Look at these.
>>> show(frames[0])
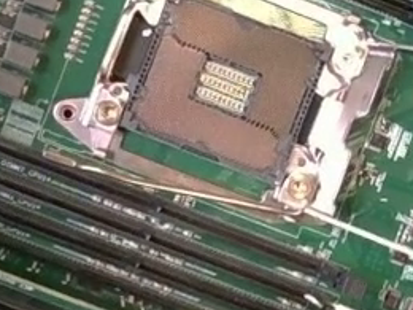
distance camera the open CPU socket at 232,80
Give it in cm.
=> 22.2 cm
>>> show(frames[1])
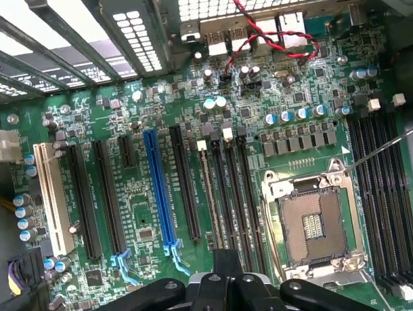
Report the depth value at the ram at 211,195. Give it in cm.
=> 21.3 cm
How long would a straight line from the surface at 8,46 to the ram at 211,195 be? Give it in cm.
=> 15.7 cm
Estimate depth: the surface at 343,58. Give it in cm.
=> 21.9 cm
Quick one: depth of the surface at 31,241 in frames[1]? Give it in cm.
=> 21.2 cm
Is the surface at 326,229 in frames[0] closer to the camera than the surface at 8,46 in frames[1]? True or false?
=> false
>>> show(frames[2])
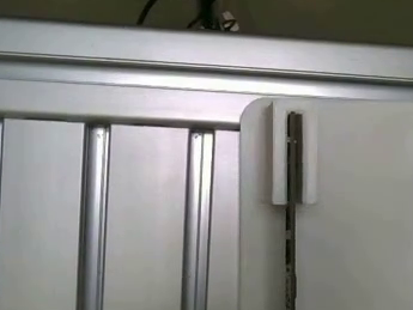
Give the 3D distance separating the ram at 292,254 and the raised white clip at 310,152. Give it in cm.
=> 3.8 cm
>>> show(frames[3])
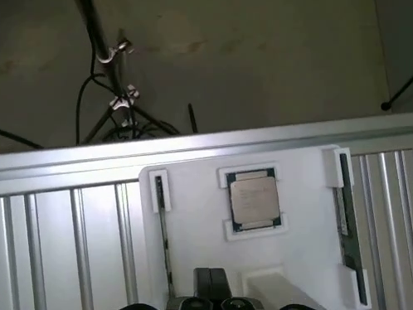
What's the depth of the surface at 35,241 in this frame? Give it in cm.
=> 27.5 cm
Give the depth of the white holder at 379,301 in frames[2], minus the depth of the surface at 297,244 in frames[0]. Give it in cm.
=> -6.1 cm
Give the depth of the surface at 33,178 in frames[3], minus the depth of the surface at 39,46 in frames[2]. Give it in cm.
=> 8.7 cm
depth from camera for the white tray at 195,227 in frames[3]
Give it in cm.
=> 29.1 cm
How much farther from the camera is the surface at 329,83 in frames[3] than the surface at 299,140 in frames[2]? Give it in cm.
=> 112.4 cm
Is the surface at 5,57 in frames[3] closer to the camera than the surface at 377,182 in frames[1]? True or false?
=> false
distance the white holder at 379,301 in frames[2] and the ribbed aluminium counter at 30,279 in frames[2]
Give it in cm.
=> 13.2 cm
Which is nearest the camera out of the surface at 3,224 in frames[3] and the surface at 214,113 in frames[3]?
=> the surface at 3,224 in frames[3]
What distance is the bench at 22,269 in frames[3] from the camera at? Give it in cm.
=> 27.0 cm
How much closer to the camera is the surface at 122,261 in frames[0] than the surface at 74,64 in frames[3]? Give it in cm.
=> 90.0 cm
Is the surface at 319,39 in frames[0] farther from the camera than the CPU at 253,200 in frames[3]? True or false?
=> false
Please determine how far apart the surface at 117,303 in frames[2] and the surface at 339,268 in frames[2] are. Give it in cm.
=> 8.5 cm
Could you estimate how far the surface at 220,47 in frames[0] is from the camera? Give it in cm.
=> 21.8 cm
